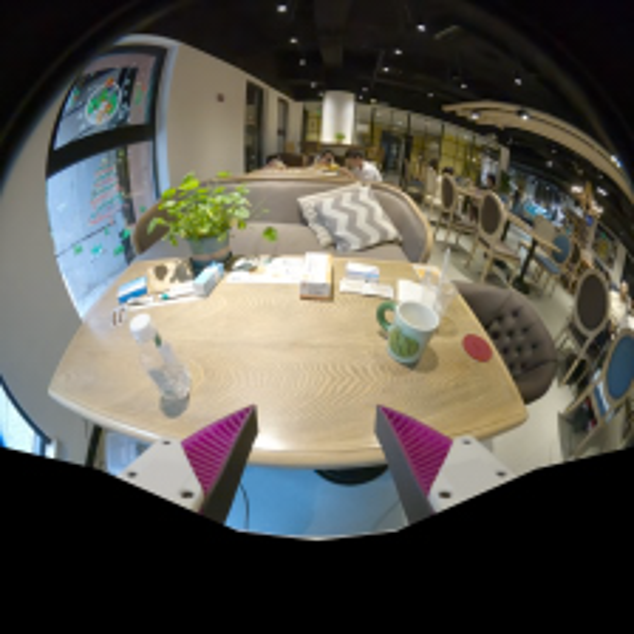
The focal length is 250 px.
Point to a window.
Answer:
(103,108)

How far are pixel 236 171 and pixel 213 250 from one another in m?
2.957

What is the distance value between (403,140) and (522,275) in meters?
4.496

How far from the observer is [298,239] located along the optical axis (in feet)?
4.514

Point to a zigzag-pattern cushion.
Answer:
[355,216]

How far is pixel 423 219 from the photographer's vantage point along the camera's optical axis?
1.221 m

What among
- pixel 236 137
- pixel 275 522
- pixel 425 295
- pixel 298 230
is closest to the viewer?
pixel 425 295

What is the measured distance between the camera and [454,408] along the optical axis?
0.382 metres

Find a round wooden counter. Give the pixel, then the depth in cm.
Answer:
[284, 355], 46.8 cm

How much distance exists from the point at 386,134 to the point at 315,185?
506.0 centimetres

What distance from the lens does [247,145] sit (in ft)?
10.465

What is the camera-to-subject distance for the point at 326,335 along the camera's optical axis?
0.516m

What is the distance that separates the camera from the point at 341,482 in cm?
81.3

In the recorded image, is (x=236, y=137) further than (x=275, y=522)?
Yes

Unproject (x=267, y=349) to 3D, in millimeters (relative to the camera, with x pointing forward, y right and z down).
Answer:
(476, -98, 65)

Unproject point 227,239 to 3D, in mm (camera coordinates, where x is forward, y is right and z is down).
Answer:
(675, -265, -228)

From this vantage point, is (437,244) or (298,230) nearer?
(298,230)

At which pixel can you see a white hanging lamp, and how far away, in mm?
[338, 117], 3770 mm

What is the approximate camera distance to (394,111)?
4.175 metres

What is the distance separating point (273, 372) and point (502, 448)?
134.7 cm

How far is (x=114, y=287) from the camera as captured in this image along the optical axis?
62.9cm
